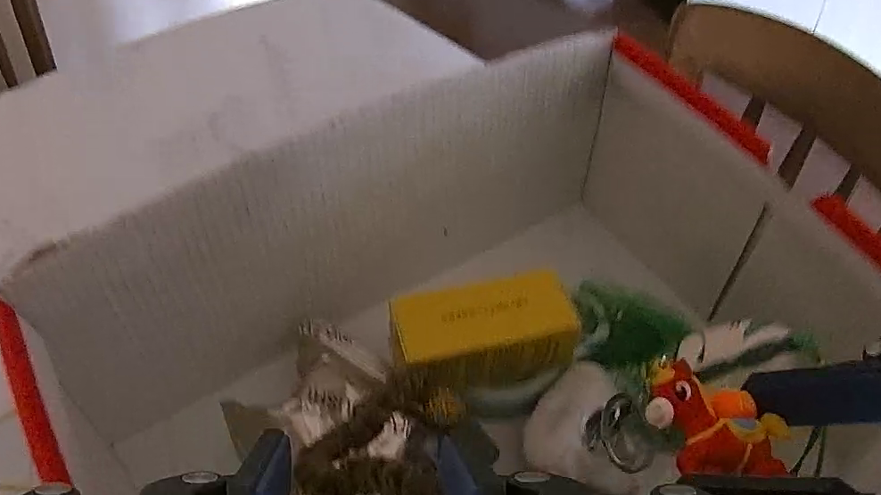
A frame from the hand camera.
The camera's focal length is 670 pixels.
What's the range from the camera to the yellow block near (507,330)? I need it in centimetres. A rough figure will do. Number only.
25
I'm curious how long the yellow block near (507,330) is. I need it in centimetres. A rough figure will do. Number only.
7
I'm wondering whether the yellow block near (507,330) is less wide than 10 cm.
Yes
